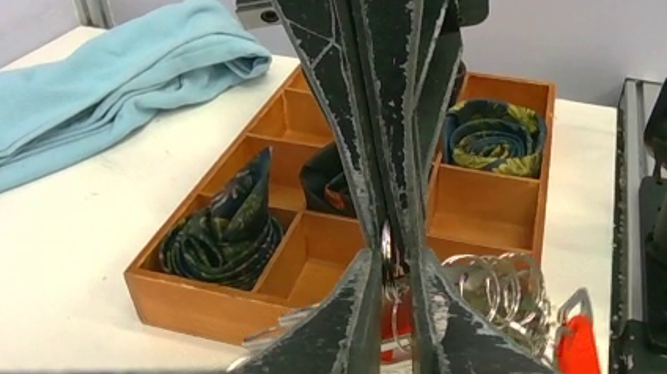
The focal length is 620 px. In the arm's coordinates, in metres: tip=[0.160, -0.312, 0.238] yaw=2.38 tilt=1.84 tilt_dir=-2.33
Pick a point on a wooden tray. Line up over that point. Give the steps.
Wooden tray: at (483, 212)
Going straight down, the gripper lands at: (394, 260)
Offset right in the image ≈ 0.068 m
Offset up in the image ≈ 0.282 m
Image right, in the arm's axes = (cos(yaw), sin(yaw)) = (cos(2.38), sin(2.38)) = (-0.724, 0.690)
Image up, in the arm's axes = (-sin(yaw), cos(yaw)) = (-0.690, -0.724)
Move = offset right × image right + offset up × image up = 0.068 × (-0.724, 0.690) + 0.282 × (-0.690, -0.724) = (-0.244, -0.157) m
Goal = tip + move = (0.160, -0.312) + (-0.244, -0.157) = (-0.084, -0.469) m
Distance to move = √((-0.244)² + (-0.157)²) = 0.290 m
Already lined up (within 0.02 m)? 0.290 ≥ 0.02, so no
